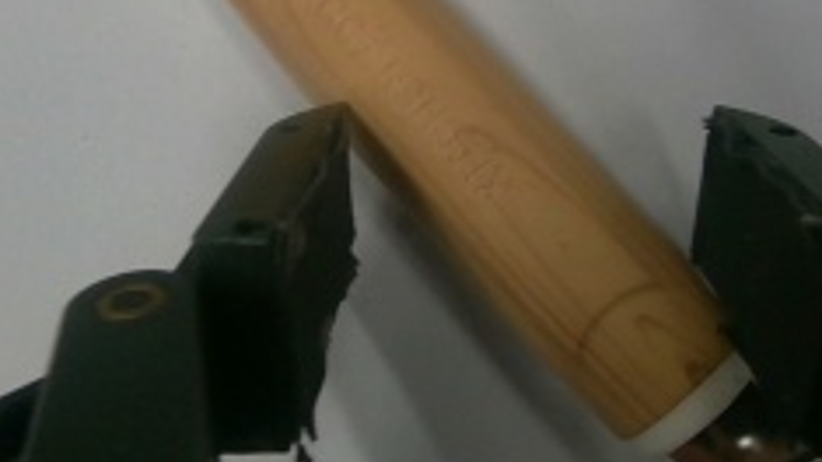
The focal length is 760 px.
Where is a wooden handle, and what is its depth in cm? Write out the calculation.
Position in the image: (582, 274)
Edges: (369, 154), (484, 46)
Size in the image = sqrt((484 - 369)**2 + (154 - 46)**2) = 158 px
True size ~ 2.2 cm
Distance from the camera = focal length * true size / size in the image = 760 * 2.2 / 158 = 10.6 cm
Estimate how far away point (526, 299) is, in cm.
10.0
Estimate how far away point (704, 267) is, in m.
0.090
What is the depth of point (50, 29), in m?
0.124
